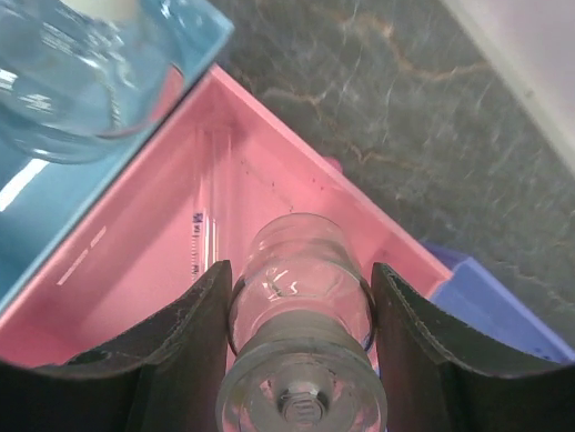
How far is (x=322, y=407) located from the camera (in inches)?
3.90

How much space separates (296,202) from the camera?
0.268 metres

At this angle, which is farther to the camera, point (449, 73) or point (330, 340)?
point (449, 73)

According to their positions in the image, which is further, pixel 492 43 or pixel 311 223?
pixel 492 43

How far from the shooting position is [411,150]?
0.282m

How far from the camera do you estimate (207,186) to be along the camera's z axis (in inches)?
10.12

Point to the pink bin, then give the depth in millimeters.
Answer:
(147, 265), 256 millimeters

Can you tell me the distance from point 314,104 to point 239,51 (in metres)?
0.055

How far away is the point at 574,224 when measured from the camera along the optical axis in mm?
309

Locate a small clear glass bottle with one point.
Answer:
(299,332)

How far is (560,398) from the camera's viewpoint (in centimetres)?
4.2

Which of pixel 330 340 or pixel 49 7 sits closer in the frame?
pixel 330 340

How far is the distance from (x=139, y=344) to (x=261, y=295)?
0.047 meters

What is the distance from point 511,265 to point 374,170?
12.5cm

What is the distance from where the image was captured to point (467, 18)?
279 millimetres

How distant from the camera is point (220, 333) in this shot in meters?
0.116

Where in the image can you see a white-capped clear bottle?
(69, 54)

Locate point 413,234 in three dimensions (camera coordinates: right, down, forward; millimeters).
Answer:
(85, 13, 288)

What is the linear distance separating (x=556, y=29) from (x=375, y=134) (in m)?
0.123

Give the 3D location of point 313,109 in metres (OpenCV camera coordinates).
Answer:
(0.016, -0.066, 0.268)
